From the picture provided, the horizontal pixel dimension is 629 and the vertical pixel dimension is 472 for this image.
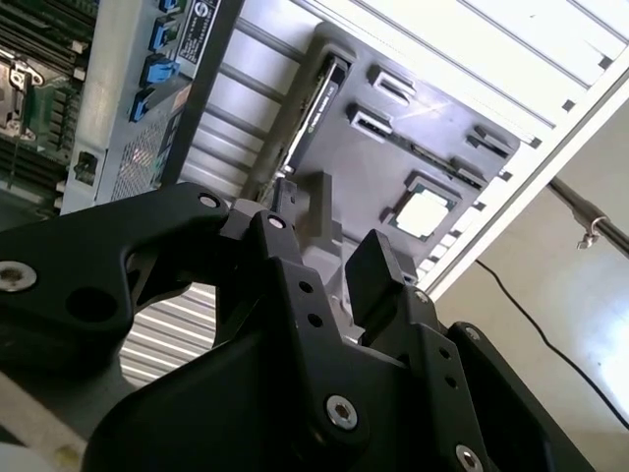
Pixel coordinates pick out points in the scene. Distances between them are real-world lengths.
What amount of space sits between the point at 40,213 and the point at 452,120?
40.3cm

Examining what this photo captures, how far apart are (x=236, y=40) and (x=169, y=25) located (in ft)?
0.462

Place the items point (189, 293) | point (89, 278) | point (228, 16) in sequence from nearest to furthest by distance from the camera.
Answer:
point (89, 278)
point (228, 16)
point (189, 293)

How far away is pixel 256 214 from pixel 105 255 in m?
0.047

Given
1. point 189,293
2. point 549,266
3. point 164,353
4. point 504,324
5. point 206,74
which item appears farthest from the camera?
point 504,324

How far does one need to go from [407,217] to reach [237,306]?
0.317m

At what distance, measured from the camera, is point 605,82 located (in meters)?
0.341

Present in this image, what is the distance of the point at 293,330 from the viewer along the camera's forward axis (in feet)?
0.238

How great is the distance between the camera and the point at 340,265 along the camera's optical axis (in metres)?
0.285

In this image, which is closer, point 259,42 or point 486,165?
point 259,42

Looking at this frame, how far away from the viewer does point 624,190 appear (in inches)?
52.60

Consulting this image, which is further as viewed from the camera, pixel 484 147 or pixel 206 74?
pixel 484 147

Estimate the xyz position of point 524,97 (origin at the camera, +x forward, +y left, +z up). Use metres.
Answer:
(0.349, -0.191, 0.124)

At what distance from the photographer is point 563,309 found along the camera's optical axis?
5.472 ft

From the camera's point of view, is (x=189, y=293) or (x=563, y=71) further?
(x=189, y=293)

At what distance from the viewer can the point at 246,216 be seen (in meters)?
0.120

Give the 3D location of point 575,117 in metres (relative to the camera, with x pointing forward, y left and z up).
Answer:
(0.357, -0.243, 0.109)

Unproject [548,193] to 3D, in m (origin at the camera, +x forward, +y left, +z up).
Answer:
(1.357, -0.828, 0.148)

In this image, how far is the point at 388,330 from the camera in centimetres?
11.2

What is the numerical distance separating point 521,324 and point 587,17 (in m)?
1.663

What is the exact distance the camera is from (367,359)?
8.4 centimetres

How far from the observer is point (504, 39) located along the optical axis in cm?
32.4

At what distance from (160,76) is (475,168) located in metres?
0.293
